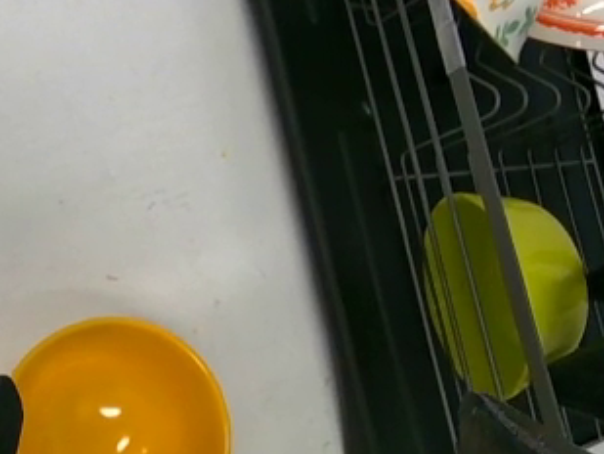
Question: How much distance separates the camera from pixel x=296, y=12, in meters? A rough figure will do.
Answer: About 0.48 m.

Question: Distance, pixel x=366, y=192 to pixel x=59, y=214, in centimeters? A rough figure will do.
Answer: About 19 cm.

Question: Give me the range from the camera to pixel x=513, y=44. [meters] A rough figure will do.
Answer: About 0.44 m.

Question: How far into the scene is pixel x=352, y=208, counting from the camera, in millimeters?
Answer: About 472 mm.

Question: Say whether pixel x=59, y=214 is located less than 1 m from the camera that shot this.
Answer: Yes.

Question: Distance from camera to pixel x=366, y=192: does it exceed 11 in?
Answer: Yes.

